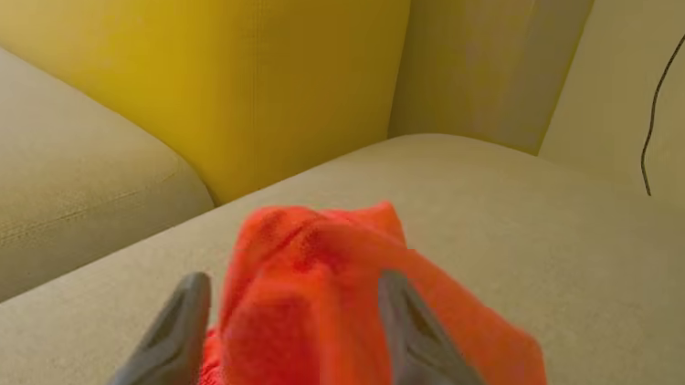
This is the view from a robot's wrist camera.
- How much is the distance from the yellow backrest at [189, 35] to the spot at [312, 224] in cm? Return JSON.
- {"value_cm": 49.4}
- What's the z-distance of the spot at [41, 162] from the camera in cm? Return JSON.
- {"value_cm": 46.1}
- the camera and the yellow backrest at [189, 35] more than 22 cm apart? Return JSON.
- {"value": true}
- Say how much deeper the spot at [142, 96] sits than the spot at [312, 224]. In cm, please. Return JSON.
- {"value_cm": 52.9}
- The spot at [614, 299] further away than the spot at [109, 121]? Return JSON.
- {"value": false}
